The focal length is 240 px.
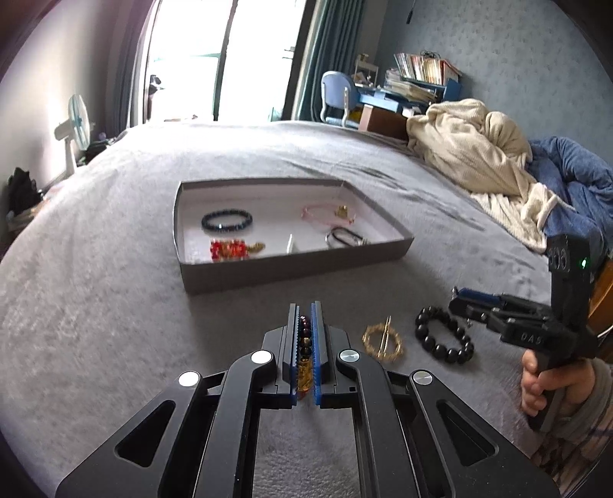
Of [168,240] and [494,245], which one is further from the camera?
[494,245]

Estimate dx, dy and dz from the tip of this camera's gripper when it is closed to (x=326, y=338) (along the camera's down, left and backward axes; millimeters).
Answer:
(1, -9, 36)

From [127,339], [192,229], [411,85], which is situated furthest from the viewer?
[411,85]

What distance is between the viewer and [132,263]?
204 mm

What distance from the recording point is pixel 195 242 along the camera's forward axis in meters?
0.253

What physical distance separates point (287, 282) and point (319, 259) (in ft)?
0.129

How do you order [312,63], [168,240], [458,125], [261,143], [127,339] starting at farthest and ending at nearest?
[312,63]
[458,125]
[261,143]
[168,240]
[127,339]

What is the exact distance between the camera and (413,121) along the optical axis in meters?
1.108

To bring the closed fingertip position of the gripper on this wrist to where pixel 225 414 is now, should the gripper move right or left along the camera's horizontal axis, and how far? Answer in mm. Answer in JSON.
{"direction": "left", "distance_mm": 22}

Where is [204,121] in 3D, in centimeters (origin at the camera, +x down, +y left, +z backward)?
(-57.4, 44.6, -84.4)

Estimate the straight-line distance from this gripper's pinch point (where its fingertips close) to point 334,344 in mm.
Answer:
41

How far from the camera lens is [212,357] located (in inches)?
6.04

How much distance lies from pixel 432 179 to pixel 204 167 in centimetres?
90.0

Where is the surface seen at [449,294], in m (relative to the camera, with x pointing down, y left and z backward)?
(0.056, -0.194, -0.275)

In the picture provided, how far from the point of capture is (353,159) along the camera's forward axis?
2.365 feet

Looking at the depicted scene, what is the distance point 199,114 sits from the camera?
2225 mm

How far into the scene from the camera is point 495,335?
8.78 inches

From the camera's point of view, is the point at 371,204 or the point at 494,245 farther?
the point at 494,245

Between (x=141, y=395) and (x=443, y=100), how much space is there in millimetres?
1962

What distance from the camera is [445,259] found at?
1.125 feet

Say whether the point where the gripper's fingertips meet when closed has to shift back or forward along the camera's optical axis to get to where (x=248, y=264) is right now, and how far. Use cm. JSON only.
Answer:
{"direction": "forward", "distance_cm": 7.1}

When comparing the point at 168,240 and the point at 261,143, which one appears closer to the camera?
the point at 168,240

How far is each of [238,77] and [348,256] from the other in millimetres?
2737

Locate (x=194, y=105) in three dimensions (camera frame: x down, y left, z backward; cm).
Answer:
(-173.5, 131.8, -215.3)

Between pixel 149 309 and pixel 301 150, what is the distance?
647 mm

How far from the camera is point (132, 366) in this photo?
12.4cm

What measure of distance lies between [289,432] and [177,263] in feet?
0.633
